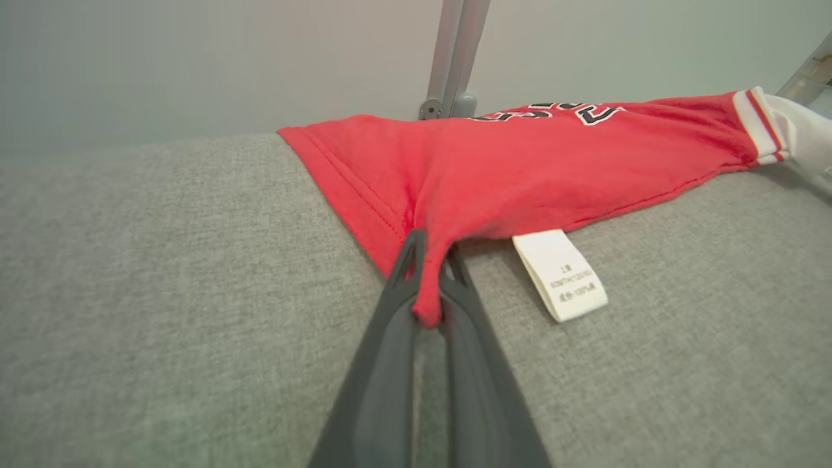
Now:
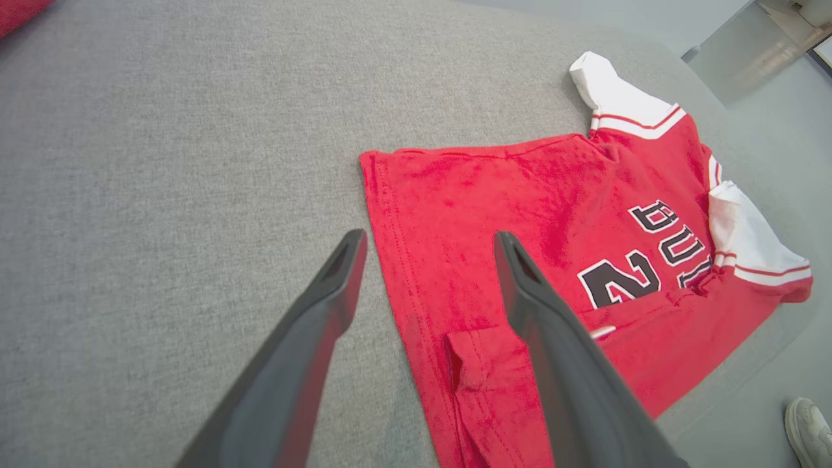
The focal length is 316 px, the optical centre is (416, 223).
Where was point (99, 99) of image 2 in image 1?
out of view
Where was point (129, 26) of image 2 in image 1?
out of view
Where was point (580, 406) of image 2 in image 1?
on the gripper
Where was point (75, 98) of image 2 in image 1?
out of view
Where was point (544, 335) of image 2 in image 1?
on the gripper
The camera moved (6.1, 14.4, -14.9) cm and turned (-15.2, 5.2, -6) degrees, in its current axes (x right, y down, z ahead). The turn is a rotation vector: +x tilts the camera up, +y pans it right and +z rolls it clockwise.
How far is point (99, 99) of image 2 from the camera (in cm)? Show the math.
Match in image 1: out of view, so can't triangulate
Depth ≈ 18.1 cm
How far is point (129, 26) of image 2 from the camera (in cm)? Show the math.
Match in image 1: out of view, so can't triangulate
Depth ≈ 21.3 cm
